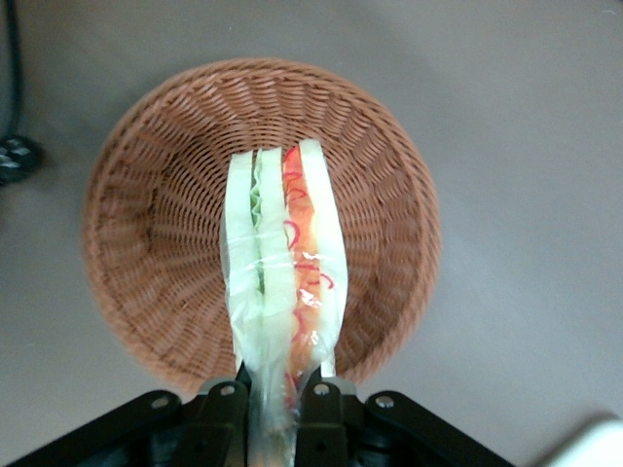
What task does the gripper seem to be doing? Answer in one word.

Grasping

From where this photo was taken, how far away is the surface at x=604, y=142?

about 360 millimeters

how far away is the wrapped sandwich located at x=282, y=263 from the camera in this shot

about 141 millimeters

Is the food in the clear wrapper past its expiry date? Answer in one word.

Unknown

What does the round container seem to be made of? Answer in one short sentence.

It seems to be made of woven brown wicker or a similar material.

Please report the distance between the lens and the surface at x=76, y=267.

about 362 millimeters

